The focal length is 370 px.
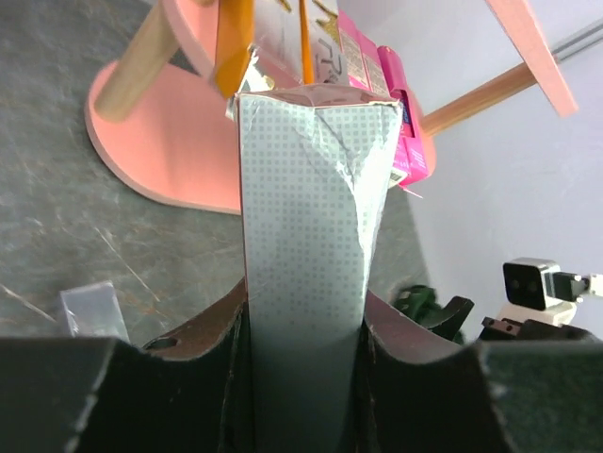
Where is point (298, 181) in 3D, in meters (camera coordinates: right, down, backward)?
(-0.002, -0.010, -0.082)

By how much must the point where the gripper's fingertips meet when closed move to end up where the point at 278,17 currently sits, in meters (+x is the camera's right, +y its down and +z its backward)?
(-0.018, -0.166, -0.107)

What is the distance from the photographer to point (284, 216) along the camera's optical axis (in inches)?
3.33

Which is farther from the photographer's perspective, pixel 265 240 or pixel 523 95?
pixel 523 95

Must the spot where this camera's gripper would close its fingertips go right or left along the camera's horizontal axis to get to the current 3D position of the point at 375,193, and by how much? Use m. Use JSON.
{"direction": "right", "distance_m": 0.017}

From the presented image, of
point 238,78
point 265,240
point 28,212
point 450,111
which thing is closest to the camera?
point 265,240

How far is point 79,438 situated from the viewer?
0.095ft

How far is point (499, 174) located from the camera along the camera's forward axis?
76.9 centimetres

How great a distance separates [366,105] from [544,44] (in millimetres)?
249

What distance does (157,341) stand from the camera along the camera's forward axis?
76 mm

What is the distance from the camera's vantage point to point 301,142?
0.080 m

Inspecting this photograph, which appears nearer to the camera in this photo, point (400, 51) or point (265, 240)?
point (265, 240)

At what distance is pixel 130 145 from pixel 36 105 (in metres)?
0.089

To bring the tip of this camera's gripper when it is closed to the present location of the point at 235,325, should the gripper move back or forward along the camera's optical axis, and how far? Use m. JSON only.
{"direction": "back", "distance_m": 0.061}

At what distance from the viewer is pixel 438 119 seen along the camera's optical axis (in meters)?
0.499

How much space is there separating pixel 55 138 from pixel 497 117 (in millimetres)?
794

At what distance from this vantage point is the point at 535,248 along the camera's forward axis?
0.713 meters

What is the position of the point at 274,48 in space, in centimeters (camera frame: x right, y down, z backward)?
(-2.1, -11.7, -24.0)

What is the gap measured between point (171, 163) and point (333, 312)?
357mm

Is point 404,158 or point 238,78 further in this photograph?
point 404,158

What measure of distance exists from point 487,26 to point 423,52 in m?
0.111

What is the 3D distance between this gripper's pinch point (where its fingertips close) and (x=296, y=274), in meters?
0.062

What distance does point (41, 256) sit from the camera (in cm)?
31.0

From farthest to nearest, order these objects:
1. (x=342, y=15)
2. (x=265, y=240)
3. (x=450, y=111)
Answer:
(x=450, y=111)
(x=342, y=15)
(x=265, y=240)

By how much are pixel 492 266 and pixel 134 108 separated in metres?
0.710

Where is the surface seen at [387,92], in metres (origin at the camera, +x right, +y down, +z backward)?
(0.083, -0.138, -0.376)

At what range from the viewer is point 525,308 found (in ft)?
1.088
